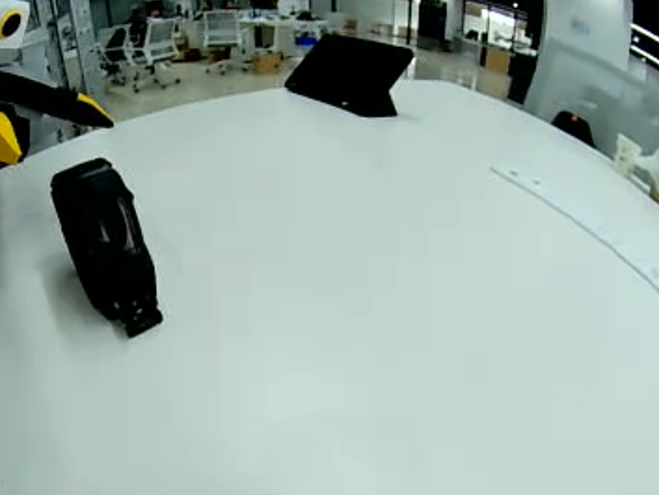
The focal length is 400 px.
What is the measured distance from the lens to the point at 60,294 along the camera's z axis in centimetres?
21.4

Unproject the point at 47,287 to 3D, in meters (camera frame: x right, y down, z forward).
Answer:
(-0.189, 0.021, 0.218)

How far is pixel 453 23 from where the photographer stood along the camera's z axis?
4574mm

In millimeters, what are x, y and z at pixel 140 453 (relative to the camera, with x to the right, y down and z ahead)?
(-81, 91, 143)

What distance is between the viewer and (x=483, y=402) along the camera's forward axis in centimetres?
19.0

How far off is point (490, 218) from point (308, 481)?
11.07 inches

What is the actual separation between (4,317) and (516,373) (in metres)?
0.326

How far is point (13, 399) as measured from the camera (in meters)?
0.148

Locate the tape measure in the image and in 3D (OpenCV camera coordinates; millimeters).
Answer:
(105, 242), at (-129, -6, 205)

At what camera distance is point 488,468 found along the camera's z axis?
0.160m

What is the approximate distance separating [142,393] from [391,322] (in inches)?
5.65

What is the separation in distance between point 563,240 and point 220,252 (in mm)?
313

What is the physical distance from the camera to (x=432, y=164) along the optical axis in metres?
0.420

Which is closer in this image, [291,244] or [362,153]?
[291,244]

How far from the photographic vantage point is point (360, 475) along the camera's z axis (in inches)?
5.98

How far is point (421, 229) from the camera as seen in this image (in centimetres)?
31.0

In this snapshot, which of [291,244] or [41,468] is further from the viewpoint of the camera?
[291,244]
